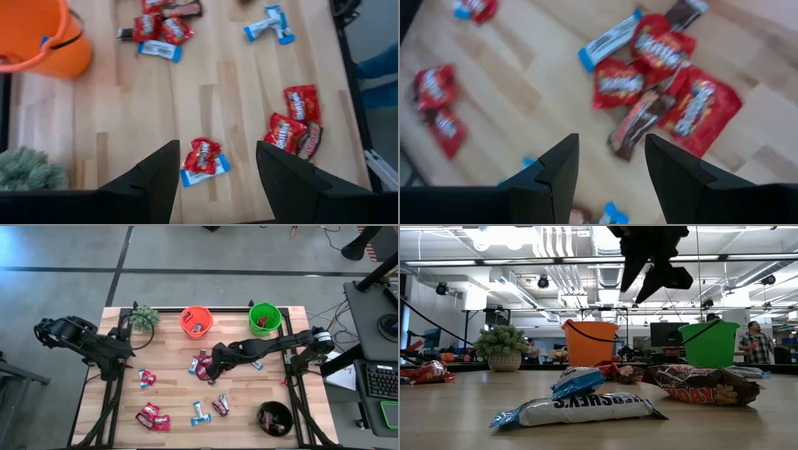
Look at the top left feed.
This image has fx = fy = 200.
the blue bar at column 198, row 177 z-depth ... 386 mm.
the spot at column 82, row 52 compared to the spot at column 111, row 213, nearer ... The spot at column 111, row 213.
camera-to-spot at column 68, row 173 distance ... 404 mm.
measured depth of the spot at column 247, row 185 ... 396 mm.
